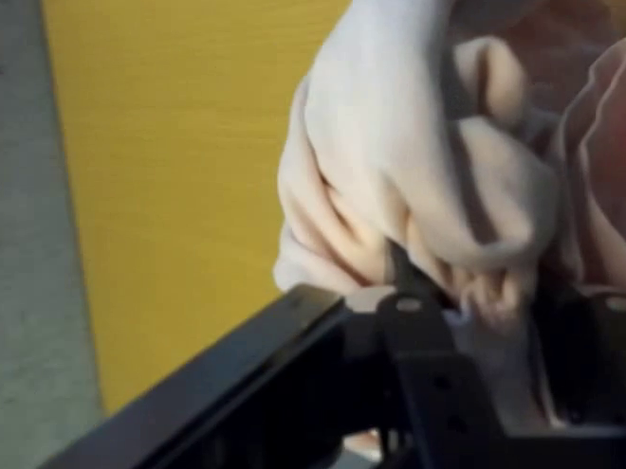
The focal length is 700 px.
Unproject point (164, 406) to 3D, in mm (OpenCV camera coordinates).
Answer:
(-21, 24, 101)

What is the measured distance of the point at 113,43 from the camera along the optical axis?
0.649 meters

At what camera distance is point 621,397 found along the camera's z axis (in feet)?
0.320

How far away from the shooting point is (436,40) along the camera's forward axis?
137 millimetres

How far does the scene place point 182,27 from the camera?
0.565 meters

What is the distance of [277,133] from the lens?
505 mm

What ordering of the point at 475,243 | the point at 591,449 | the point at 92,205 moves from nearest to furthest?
the point at 591,449 < the point at 475,243 < the point at 92,205

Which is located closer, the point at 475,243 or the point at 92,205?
the point at 475,243

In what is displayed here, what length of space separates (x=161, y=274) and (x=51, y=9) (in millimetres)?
307

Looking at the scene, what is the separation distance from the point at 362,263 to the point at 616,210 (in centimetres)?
5.8

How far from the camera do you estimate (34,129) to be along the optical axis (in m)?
0.759

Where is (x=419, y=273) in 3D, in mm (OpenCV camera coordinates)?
(21, 8, 137)

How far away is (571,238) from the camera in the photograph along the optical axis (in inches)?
5.64

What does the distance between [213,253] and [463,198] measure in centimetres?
48.8

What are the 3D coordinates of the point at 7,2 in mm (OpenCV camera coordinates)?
(-316, -241, 723)

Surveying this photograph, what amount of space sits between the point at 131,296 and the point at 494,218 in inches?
25.60

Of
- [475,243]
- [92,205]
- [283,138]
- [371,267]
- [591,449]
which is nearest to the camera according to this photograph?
[591,449]

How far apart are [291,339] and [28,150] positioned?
2.356 ft

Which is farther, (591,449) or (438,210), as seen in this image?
(438,210)

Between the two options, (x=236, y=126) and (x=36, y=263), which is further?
(x=36, y=263)

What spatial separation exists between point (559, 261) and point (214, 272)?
1.604 ft

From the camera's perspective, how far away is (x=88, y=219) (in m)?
0.773

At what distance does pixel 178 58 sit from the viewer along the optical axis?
1.891ft
